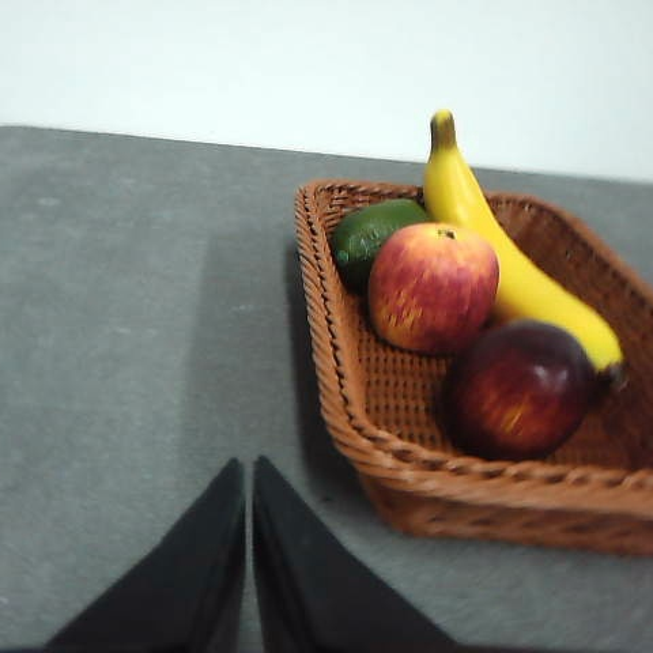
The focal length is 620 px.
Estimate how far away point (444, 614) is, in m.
0.231
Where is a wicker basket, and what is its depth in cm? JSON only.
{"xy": [600, 495], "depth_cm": 20.8}
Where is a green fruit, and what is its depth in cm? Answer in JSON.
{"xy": [358, 237], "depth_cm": 38.4}
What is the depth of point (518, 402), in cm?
25.6
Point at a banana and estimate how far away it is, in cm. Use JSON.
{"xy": [528, 293], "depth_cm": 35.2}
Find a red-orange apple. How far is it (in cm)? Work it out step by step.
Position in the image: (434, 278)
Edges: (418, 352), (445, 225)
Apparent size = √((445 − 418)² + (352 − 225)²) = 130 px
True size ≈ 7.1 cm
Distance = focal length × true size / apparent size = 620 × 7.1 / 130 = 33.9 cm
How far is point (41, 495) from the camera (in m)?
0.257
